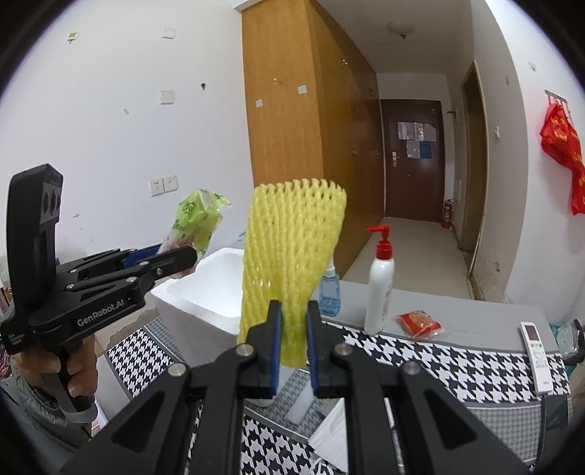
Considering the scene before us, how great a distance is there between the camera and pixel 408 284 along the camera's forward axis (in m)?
1.757

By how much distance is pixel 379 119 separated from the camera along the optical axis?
2.952m

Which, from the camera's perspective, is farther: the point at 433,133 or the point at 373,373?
the point at 433,133

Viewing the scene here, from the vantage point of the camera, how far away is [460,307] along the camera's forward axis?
1.277 feet

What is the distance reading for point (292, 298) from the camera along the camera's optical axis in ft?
0.360

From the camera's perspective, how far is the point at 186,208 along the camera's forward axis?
0.169 meters

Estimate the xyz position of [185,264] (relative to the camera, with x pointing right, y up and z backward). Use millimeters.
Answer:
(-86, -13, -167)

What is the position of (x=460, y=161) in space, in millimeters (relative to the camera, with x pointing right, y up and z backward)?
(2265, 1172, -2219)

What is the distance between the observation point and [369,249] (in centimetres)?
248.2

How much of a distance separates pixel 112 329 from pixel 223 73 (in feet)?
5.894

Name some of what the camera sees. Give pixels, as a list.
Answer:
- yellow foam net sleeve (290, 270)

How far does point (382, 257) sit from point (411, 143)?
3587 millimetres

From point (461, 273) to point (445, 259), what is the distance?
1.065 ft

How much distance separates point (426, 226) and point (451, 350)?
130.65 inches

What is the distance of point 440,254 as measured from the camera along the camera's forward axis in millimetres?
2193

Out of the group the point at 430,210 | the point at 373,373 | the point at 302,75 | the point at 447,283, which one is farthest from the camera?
the point at 430,210

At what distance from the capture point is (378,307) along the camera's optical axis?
348 mm

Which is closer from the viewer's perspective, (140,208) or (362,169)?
(140,208)
